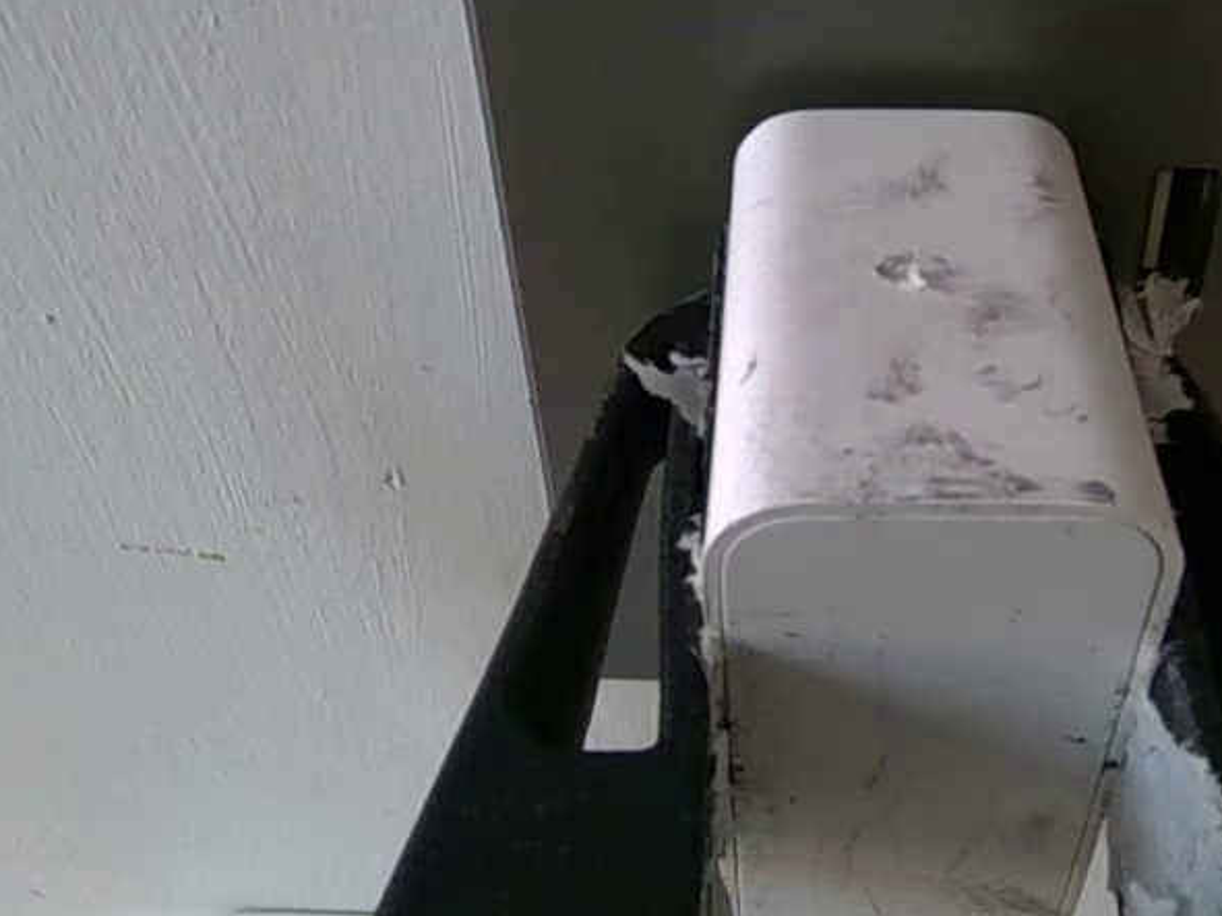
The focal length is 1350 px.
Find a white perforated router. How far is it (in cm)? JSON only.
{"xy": [943, 532], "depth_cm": 8.2}
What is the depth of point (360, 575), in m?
0.158
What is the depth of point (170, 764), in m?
0.181
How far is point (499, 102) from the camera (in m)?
0.112
